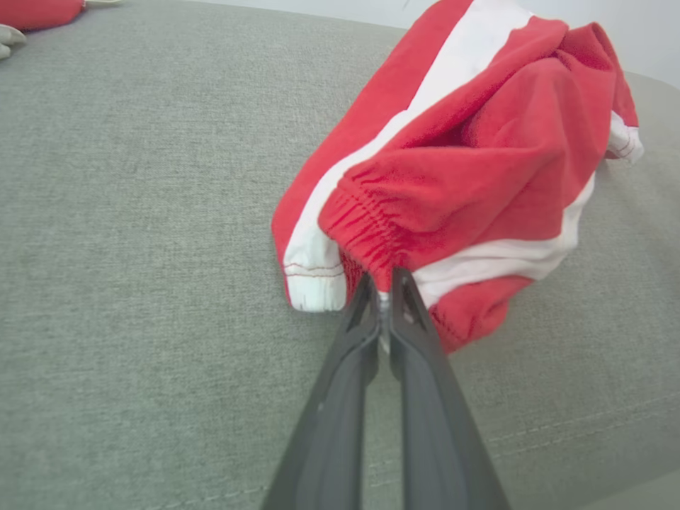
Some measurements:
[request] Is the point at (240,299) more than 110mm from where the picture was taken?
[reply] yes
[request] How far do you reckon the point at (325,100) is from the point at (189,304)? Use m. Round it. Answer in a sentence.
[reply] In the real scene, the point at (325,100) and the point at (189,304) are separated by 0.16m, point to point.
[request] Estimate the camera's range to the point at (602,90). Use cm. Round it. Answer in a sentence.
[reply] From the lens, the point at (602,90) is about 16cm away.
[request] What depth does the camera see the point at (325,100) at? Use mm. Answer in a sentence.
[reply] Relative to the camera, the point at (325,100) sits at a depth of 236mm.
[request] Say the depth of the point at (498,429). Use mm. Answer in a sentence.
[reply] Relative to the camera, the point at (498,429) sits at a depth of 135mm.
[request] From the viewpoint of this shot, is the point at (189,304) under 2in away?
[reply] no
